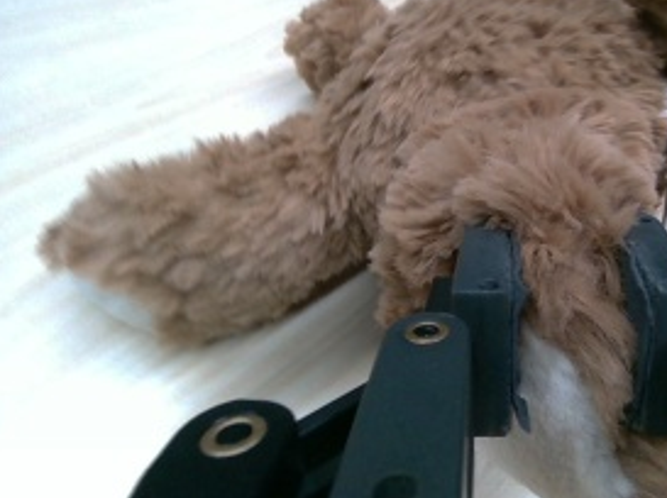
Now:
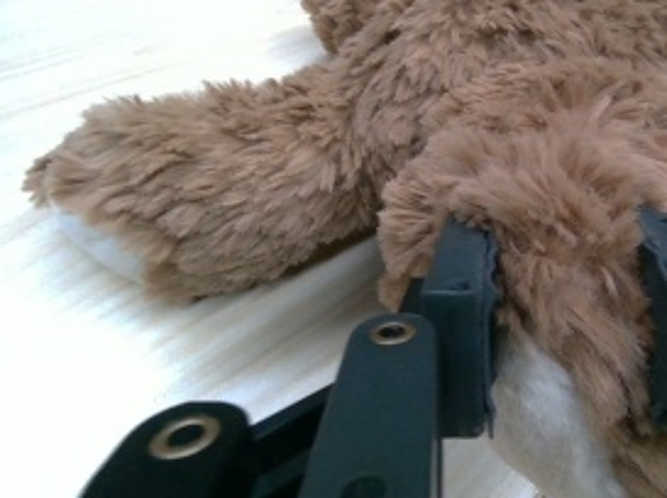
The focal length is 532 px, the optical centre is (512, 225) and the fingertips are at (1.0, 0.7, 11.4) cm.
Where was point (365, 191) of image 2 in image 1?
[354, 229]
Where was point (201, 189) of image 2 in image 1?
[201, 243]
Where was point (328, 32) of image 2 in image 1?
[310, 74]
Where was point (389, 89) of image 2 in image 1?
[367, 134]
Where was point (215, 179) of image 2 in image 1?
[213, 233]
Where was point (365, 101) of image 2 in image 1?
[346, 145]
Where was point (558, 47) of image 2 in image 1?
[520, 84]
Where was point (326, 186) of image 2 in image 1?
[316, 229]
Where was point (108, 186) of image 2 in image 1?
[115, 250]
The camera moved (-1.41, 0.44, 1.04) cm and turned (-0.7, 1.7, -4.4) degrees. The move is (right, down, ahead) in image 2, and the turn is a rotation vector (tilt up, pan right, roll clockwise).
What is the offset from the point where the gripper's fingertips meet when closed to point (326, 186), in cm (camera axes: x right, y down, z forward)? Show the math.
In image 1: (316, 229)
Lens distortion: small
With the camera's turn undone = (316, 229) rotated by (0.7, -1.7, 4.4) degrees = (298, 207)
Parallax in x = 298 - 326 = -28 px
Pixels from centre = 298 - 512 = -214 px
Depth = (focal length * move right - pixels from centre * move ahead) / parallax = (532 * (-1.41) - (-214) * 1.04) / (-28) = (-750.12 - (-222.56)) / (-28) = -527.56 / (-28) = 18.8 cm
Right of the camera = (x - centre x) * depth / focal length = (326 - 512) * 18.8 / 532 = -6.6 cm
Down from the camera = (y - centre y) * depth / focal length = (186 - 225) * 18.8 / 532 = -1.4 cm
From the fingertips = (right, down, depth) - fingertips = (-6.6, -1.4, 18.8) - (1.0, 0.7, 11.4) = (-7.6, -2.1, 7.4) cm
Between the fingers? no
